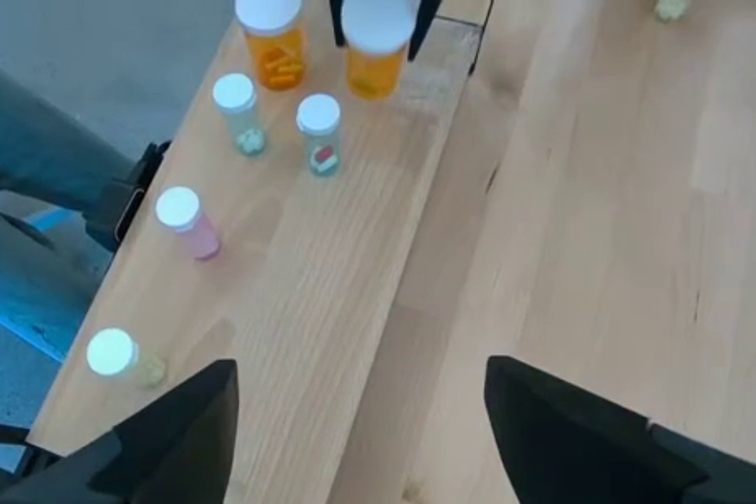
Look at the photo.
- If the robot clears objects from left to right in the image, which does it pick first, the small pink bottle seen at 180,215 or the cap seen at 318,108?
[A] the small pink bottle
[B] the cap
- A
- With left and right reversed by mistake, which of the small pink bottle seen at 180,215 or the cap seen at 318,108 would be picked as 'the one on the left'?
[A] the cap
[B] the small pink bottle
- A
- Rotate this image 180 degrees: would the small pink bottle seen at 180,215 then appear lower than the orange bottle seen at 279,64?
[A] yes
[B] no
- B
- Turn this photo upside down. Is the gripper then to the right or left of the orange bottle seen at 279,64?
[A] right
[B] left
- B
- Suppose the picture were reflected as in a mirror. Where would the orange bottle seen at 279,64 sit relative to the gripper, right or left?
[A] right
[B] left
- A
